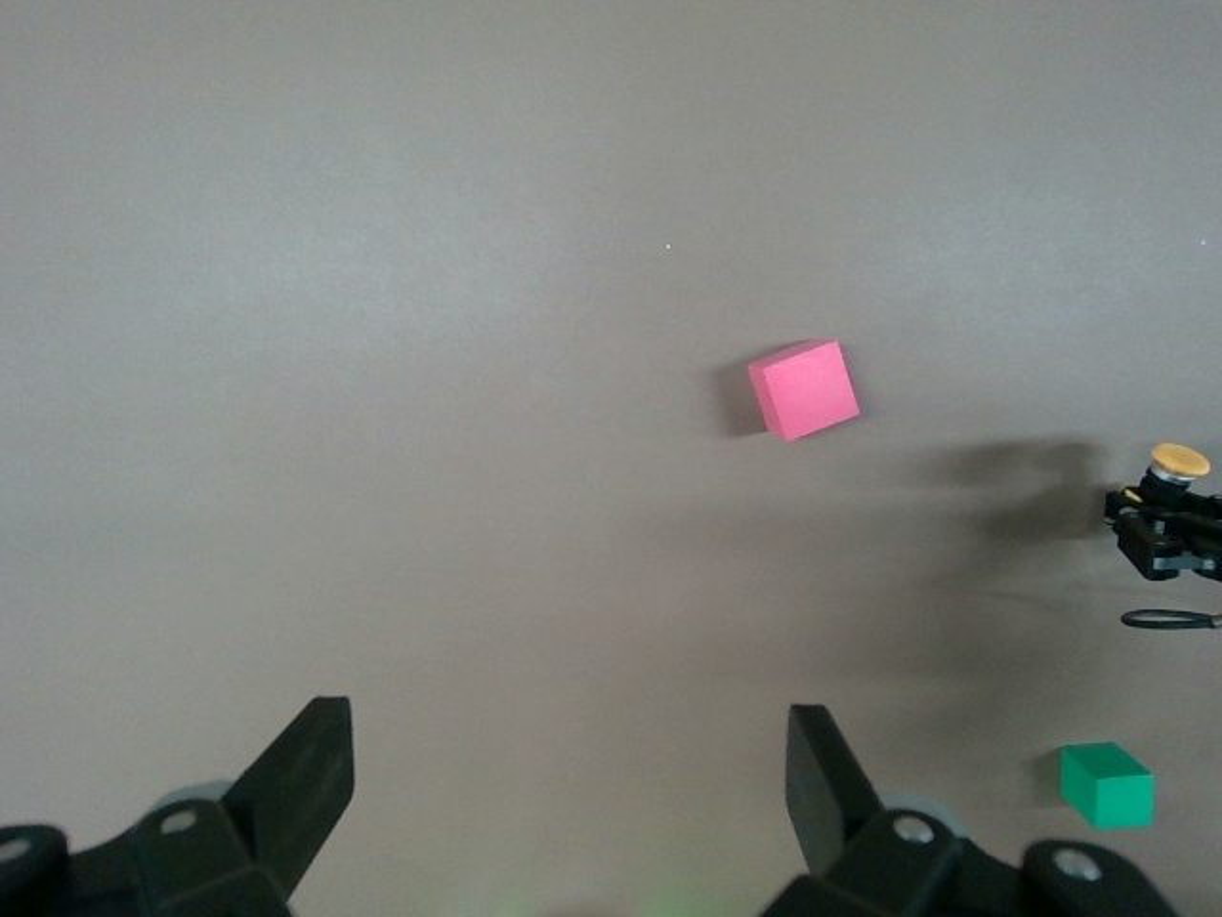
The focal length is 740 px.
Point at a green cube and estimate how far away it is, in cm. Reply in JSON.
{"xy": [1104, 784], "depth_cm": 62.5}
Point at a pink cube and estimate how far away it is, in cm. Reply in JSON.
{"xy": [804, 390], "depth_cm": 55.1}
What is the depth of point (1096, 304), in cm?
60.2
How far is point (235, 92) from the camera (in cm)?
56.1
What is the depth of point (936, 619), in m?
0.650
